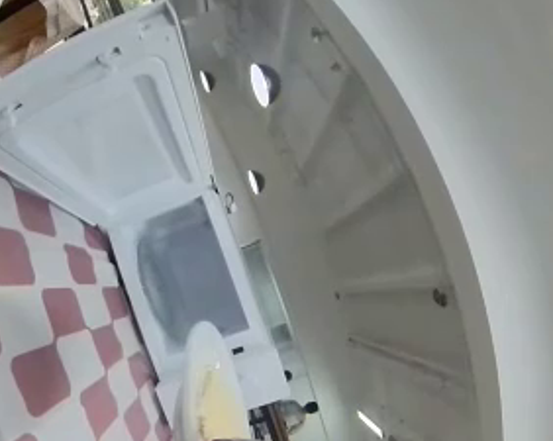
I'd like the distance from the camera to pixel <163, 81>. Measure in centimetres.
Looks like 29.8 cm.
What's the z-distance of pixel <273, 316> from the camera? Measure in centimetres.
511.5 cm or so.
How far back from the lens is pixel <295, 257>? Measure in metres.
5.252 m.
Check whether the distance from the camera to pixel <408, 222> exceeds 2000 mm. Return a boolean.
True
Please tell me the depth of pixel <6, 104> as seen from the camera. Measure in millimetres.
Its depth is about 202 mm.
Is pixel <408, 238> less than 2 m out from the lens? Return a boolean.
False
